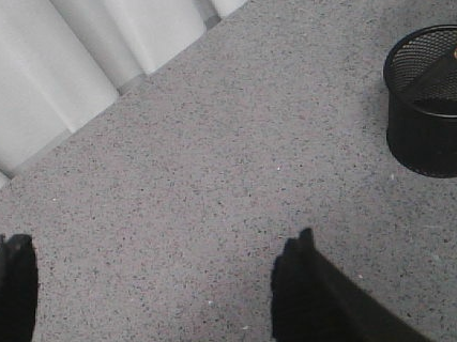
Depth-wise, along the approach, the bucket seen at (441, 102) lies in front of the fingers by 34 cm.
For the fingers to line up with the bucket seen at (441, 102), the hand should shift 25 cm to the right.
